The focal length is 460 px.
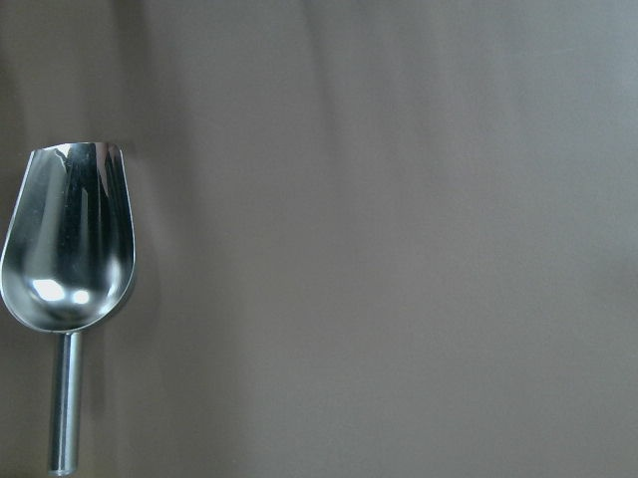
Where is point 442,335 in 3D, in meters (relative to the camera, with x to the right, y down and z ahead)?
(0.097, 0.077, 0.365)

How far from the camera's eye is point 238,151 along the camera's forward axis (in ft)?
1.208

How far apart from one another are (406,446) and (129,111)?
346 millimetres

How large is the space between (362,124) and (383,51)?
0.062 metres

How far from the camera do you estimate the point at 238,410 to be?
365mm

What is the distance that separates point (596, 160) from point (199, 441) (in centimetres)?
38.7

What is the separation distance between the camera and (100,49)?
37.0cm

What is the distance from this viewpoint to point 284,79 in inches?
14.54

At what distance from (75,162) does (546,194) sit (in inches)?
14.52

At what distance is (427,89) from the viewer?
0.369 meters

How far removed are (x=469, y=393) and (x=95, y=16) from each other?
425 mm

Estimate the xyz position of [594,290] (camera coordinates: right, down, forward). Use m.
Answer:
(0.218, 0.042, 0.366)

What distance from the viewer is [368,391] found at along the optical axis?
14.36 inches

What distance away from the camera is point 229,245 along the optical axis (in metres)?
0.367

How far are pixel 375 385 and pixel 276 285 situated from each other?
11.2 cm

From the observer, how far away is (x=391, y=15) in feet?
1.214

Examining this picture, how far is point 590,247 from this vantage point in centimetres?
36.6

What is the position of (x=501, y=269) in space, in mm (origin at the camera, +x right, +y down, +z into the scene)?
(144, 25, 366)
